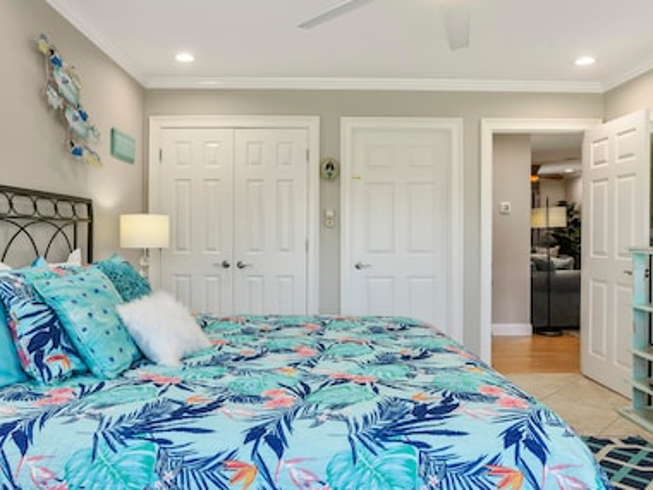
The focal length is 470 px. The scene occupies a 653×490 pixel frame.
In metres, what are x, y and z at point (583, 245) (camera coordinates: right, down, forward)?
(2.20, 0.00, 4.19)

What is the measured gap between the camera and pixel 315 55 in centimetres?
344

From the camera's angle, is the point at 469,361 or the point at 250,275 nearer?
the point at 469,361

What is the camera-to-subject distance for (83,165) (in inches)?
112

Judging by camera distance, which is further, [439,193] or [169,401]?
[439,193]

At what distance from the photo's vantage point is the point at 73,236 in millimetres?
2767

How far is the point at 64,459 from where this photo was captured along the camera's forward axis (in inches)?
46.0

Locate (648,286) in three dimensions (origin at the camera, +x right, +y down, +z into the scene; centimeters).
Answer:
(218, 28, 332)

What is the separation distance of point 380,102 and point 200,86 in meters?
1.53

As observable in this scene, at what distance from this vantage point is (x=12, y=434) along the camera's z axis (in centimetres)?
119

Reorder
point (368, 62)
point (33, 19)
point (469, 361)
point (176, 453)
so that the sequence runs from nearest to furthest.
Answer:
point (176, 453), point (469, 361), point (33, 19), point (368, 62)

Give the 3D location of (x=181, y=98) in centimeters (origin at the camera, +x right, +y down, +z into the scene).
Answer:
(-124, -124, 396)

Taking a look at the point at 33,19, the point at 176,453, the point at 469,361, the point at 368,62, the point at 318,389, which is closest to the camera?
the point at 176,453

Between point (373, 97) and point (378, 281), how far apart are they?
157 cm

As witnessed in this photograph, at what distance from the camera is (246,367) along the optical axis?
178cm

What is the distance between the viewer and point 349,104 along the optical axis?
403 cm

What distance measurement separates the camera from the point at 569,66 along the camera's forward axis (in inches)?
147

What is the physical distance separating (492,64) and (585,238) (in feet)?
5.52

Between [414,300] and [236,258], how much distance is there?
1568 mm

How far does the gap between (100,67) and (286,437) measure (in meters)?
2.91

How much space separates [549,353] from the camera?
495 centimetres

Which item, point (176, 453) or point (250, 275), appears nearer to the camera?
point (176, 453)

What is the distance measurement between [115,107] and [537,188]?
874cm
